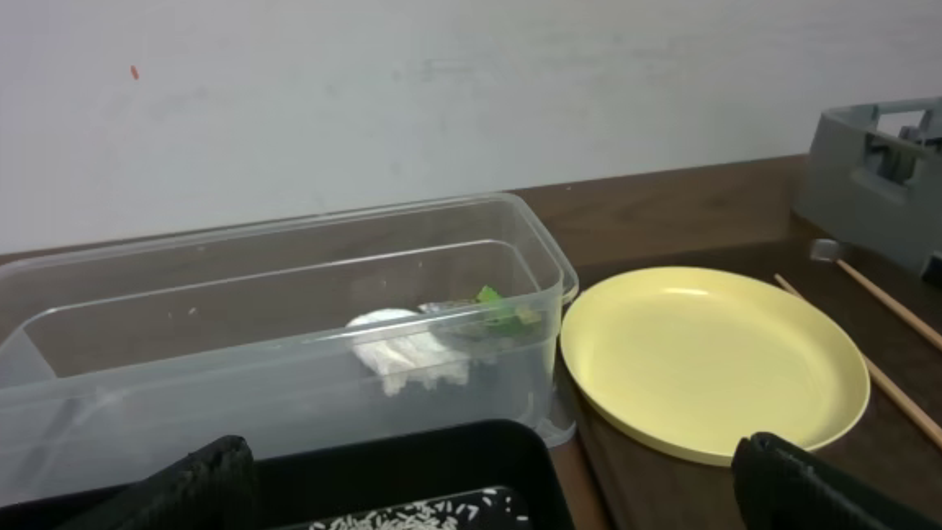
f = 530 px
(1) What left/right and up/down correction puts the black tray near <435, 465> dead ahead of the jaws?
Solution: Left: 28 millimetres / down: 131 millimetres
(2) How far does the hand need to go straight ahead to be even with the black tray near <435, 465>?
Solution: 127 millimetres
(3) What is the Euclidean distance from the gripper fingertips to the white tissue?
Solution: 168 millimetres
